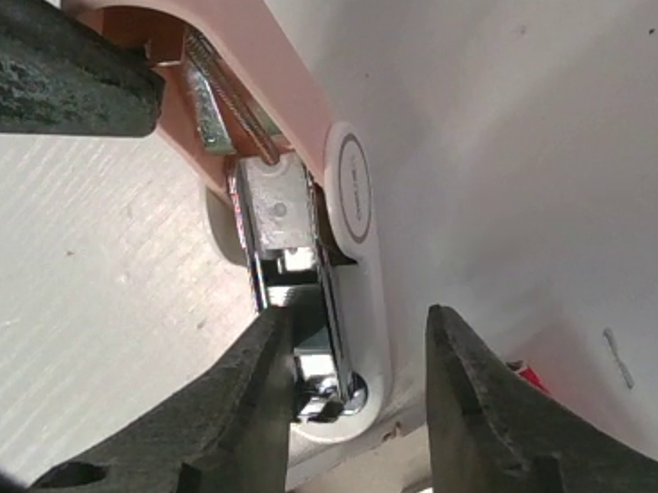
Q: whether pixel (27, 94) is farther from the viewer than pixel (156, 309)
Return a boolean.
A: false
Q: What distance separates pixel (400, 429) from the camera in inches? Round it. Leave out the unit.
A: 7
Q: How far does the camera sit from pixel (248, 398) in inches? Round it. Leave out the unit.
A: 4
